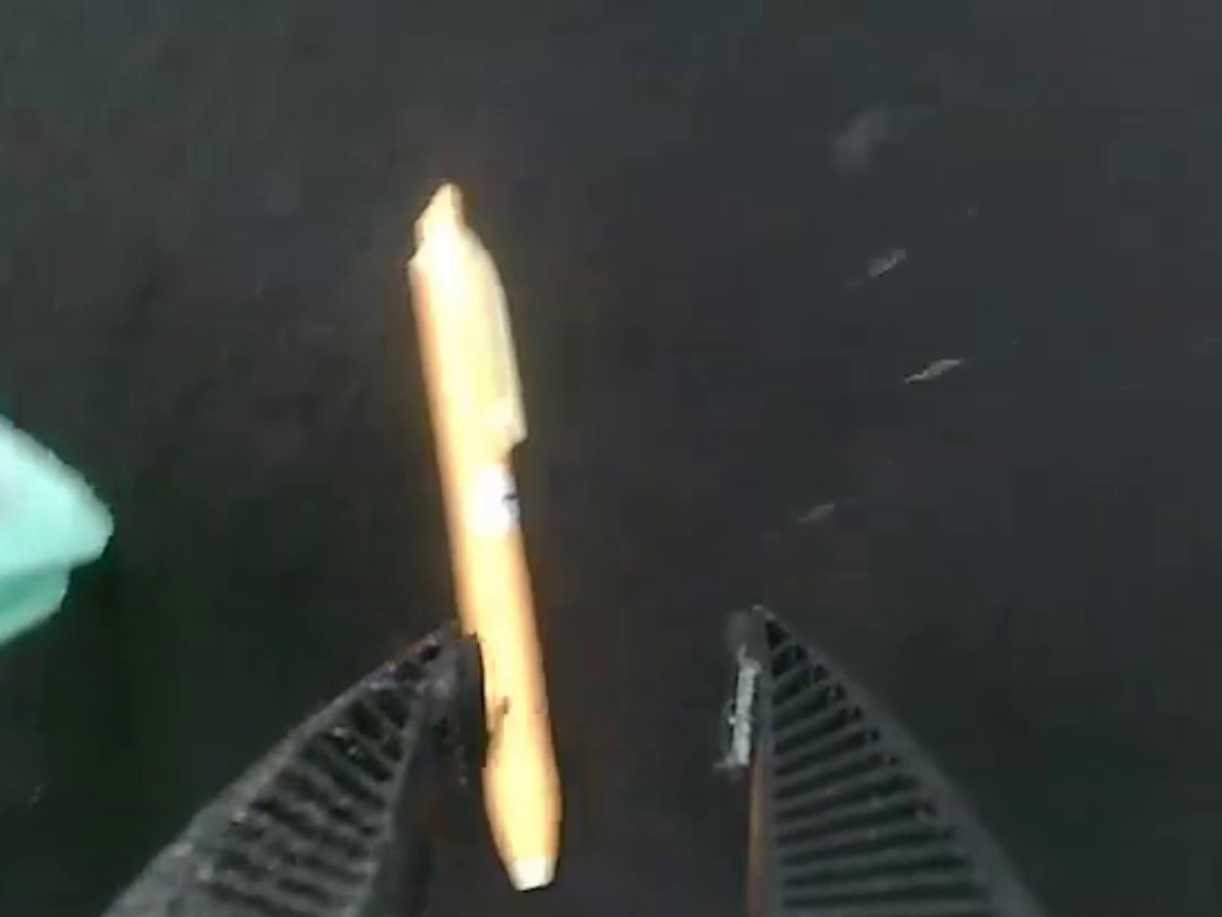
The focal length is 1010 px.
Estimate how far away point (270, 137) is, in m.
0.227
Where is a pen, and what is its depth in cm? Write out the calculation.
Pixel: (478, 538)
Endpoints: (444, 186), (545, 884)
Size in the image = √((545 - 444)² + (884 - 186)²) = 705 px
Real size ≈ 15.0 cm
Distance = focal length · real size / size in the image = 1010 · 15.0 / 705 = 21.5 cm
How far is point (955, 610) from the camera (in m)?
0.218
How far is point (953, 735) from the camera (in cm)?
21.1
